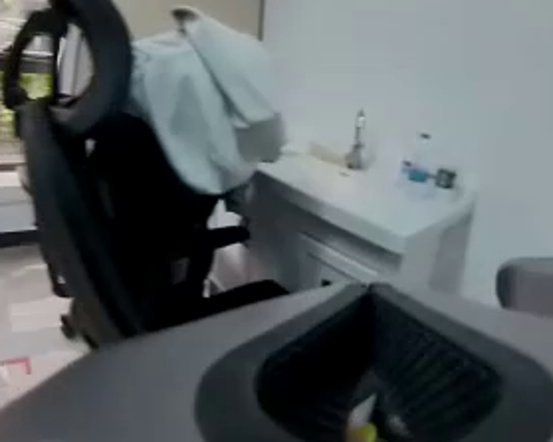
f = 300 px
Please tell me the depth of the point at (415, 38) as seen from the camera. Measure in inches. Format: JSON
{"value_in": 33.7}
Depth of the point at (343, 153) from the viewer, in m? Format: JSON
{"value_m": 1.217}
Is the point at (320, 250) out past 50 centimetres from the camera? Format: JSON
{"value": true}
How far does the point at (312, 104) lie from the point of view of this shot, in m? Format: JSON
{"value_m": 1.339}
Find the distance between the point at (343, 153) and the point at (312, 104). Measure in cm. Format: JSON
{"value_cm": 32.1}
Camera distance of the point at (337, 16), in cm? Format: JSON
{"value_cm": 111.1}
